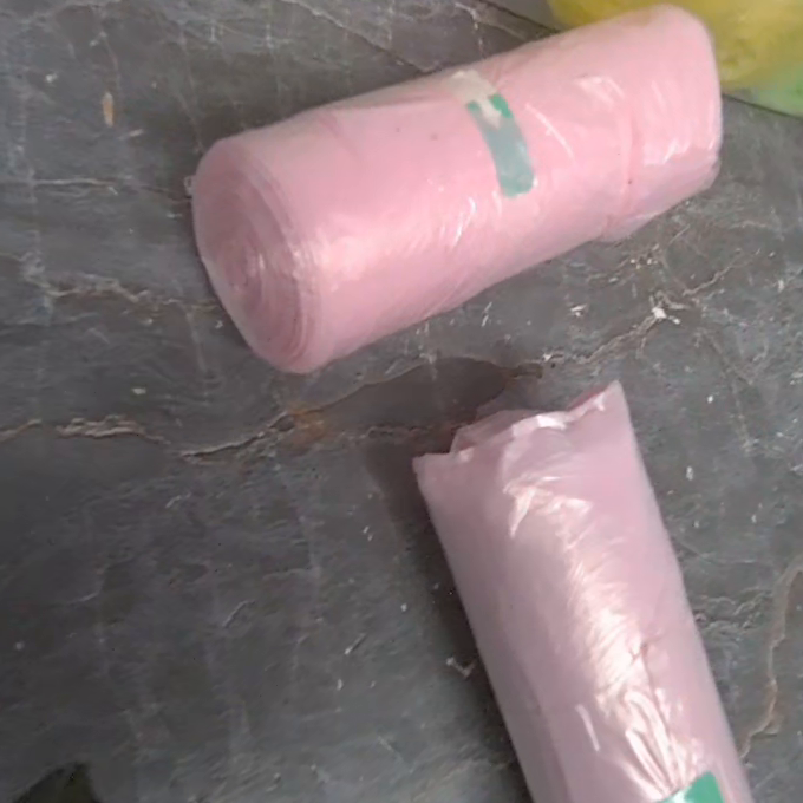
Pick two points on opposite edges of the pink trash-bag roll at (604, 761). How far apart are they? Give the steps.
Physical span: about 4.4 cm
Opposite edges: (529, 786), (727, 723)
Span in pixels = sqrt((727 - 529)^2 + (786 - 723)^2) = 208 px
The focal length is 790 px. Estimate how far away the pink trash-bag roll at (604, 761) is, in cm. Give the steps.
Distance = focal length * physical span / span in pixels = 790 * 4.4 / 208 = 16.7 cm
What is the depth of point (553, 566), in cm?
16.2
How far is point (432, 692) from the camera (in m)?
0.183
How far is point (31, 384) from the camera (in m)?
0.151
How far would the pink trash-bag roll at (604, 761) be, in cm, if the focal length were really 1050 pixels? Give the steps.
Distance = focal length * physical span / span in pixels = 1050 * 4.4 / 208 = 22.2 cm
